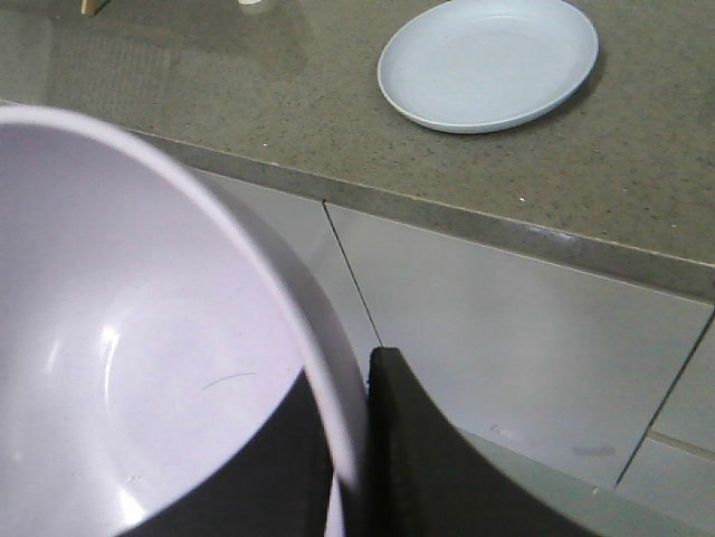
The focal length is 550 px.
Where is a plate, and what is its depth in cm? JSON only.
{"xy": [475, 66], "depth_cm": 61.3}
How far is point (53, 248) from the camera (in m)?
0.140
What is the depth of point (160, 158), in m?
0.103
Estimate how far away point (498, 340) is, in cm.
69.4
